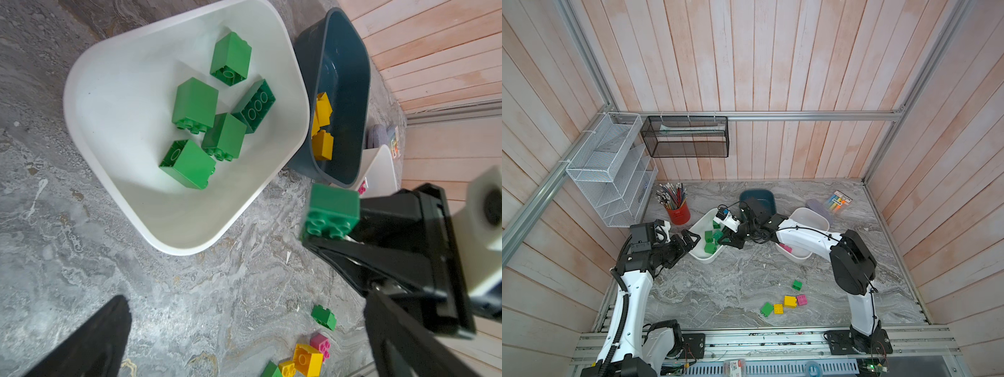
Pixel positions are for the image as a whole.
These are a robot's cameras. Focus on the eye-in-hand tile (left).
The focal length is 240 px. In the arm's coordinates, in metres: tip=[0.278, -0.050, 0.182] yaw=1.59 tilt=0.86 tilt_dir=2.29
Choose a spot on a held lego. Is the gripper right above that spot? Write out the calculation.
Held lego: at (331, 213)
Spot straight below the gripper: (118, 235)
Gap right in the image ≈ 0.083 m
Gap up in the image ≈ 0.026 m
Image right, in the arm's axes = (cos(yaw), sin(yaw)) = (cos(1.59), sin(1.59)) = (-0.019, 1.000)
Image up, in the arm's axes = (-sin(yaw), cos(yaw)) = (-1.000, -0.019)
Move = gap right × image right + gap up × image up = 0.083 × (-0.019, 1.000) + 0.026 × (-1.000, -0.019) = (-0.028, 0.083) m
New position = tip + move = (0.278, -0.050) + (-0.028, 0.083) = (0.250, 0.033) m
Distance to move = √((-0.028)² + 0.083²) = 0.088 m
Lined up (within 0.02 m)? 0.088 ≥ 0.02, so no
